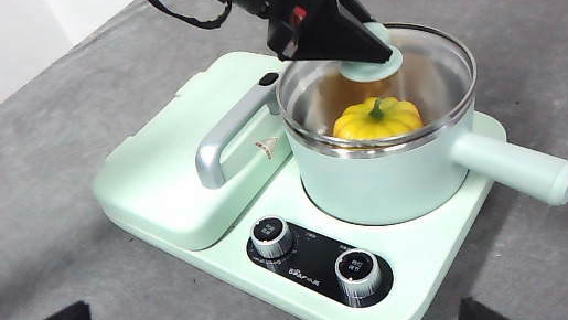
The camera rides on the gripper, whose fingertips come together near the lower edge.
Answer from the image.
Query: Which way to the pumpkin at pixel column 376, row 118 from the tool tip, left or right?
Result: right
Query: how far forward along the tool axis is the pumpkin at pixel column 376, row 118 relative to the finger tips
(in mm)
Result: 325 mm
